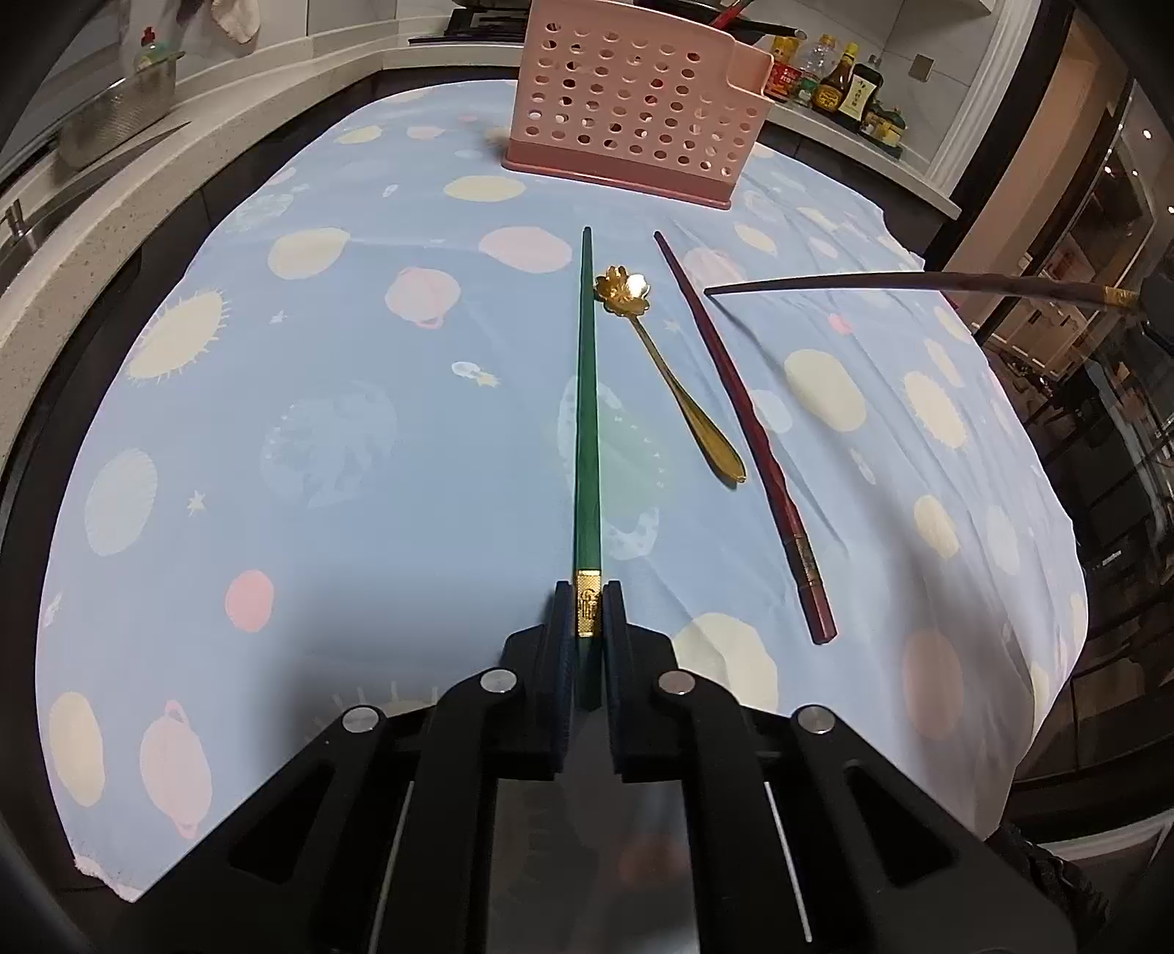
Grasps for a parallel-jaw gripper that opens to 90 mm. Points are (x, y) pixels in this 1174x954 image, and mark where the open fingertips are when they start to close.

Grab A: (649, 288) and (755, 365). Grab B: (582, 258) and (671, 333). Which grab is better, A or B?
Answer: B

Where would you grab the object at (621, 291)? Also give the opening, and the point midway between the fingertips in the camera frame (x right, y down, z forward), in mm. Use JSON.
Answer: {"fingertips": [[567, 312], [666, 283]], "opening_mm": 63, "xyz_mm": [16, -85, 201]}

